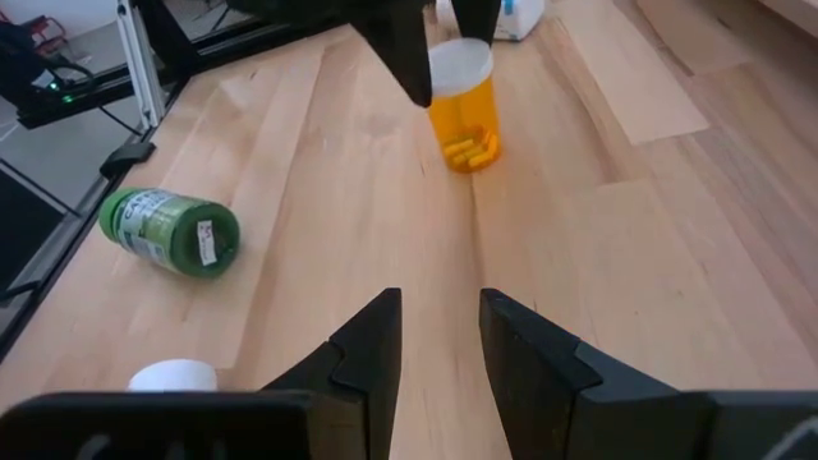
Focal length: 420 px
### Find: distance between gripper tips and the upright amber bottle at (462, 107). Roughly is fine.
15 cm.

